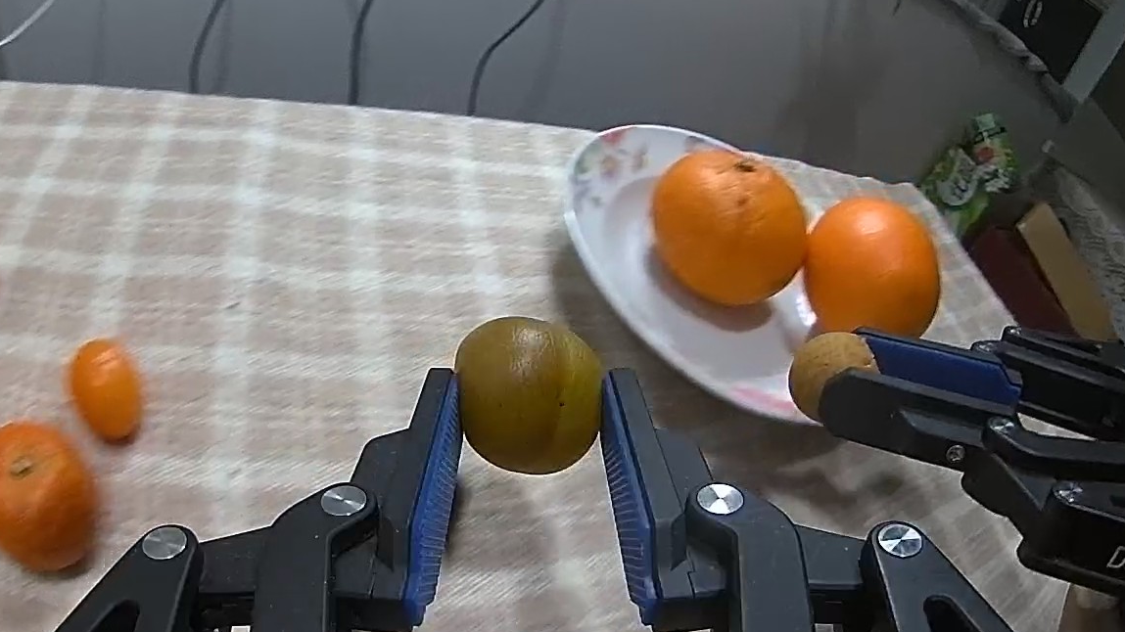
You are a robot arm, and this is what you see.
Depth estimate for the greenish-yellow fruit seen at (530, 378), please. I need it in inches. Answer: about 4.3 in
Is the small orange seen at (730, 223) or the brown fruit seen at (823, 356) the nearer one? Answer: the brown fruit
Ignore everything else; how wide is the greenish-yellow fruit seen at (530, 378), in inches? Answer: about 1.1 in
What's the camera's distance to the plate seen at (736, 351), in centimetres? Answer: about 24.5 cm
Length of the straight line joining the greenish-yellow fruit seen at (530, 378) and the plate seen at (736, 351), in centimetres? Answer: about 16.3 cm
